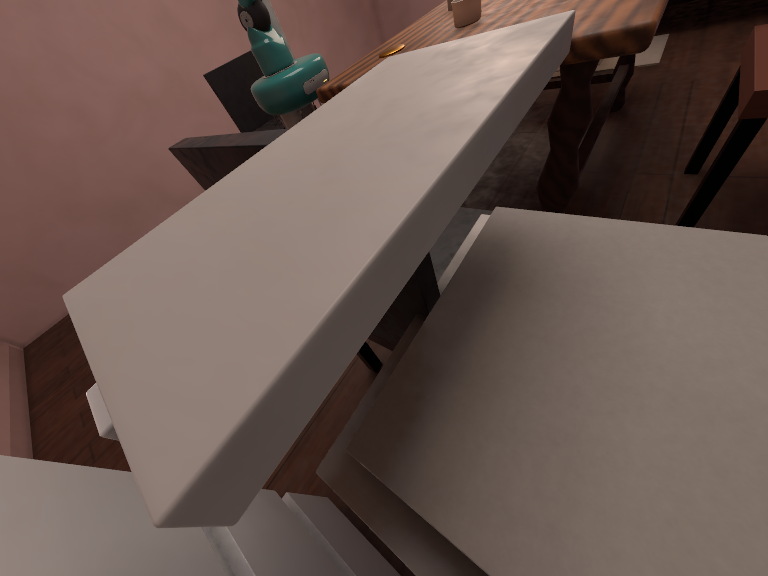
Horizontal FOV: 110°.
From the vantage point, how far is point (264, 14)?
3.530 feet

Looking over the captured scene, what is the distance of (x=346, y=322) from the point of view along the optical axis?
10.4 cm

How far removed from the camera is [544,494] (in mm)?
188

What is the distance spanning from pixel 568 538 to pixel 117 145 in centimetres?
332.8

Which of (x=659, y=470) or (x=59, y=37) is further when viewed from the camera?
(x=59, y=37)

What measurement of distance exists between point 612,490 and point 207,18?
379.5 centimetres

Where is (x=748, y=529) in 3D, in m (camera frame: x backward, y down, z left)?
(-0.154, 0.137, -0.207)

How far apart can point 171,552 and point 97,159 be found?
302.9 centimetres

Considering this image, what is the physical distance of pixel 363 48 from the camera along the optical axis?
3.761 meters

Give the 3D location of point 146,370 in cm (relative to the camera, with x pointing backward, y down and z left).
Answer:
(-10.6, 3.2, 9.3)

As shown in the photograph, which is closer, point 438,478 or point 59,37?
point 438,478

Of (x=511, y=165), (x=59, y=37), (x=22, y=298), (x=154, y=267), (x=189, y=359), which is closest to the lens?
(x=189, y=359)

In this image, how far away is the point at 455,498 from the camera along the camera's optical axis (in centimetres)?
20.1

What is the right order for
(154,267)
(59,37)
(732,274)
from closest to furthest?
(154,267) → (732,274) → (59,37)

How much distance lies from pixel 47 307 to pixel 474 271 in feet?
10.915

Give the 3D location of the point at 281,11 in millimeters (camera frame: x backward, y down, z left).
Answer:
(-2856, -2908, 1078)

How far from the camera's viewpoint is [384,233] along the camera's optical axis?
0.375 feet

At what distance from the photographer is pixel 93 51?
1.984 meters

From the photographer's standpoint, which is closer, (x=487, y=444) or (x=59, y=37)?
(x=487, y=444)

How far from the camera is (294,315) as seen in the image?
10.0cm

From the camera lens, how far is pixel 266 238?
0.143 meters

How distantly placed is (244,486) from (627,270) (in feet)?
1.150

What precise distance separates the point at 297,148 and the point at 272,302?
0.166 meters
